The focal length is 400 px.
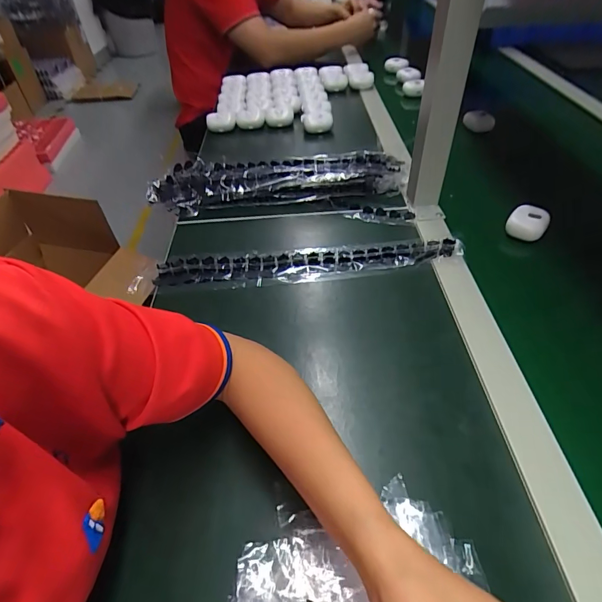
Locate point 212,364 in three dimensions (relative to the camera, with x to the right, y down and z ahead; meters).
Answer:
(-0.066, 0.047, 0.298)

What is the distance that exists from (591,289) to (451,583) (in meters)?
0.685

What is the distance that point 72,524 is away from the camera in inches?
8.42

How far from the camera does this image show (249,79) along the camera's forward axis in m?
1.008

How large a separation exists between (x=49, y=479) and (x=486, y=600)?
0.218m

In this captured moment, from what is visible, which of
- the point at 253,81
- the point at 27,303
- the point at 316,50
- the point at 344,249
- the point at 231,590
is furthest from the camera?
the point at 316,50

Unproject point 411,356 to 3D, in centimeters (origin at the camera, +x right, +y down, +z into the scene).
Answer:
(11.5, 5.8, 41.5)

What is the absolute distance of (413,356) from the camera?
41.4cm

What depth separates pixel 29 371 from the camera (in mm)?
205

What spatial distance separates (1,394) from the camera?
0.194 m

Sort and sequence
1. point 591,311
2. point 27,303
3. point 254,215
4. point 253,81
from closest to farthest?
point 27,303, point 254,215, point 591,311, point 253,81

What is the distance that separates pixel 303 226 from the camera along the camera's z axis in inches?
23.08

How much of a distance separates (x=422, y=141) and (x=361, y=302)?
290mm

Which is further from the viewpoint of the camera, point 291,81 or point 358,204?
point 291,81

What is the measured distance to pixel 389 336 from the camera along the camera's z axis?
1.441ft

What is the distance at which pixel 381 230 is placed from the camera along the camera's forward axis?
56.5 centimetres

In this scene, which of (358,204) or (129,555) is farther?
(358,204)

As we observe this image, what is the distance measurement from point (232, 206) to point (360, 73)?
0.630 metres

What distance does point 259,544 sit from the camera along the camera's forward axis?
11.73 inches

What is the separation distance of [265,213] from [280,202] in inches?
1.18

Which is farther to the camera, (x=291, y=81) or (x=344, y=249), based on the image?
(x=291, y=81)

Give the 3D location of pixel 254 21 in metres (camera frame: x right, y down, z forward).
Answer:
(-0.118, -0.706, 1.010)

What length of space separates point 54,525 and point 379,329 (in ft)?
1.090
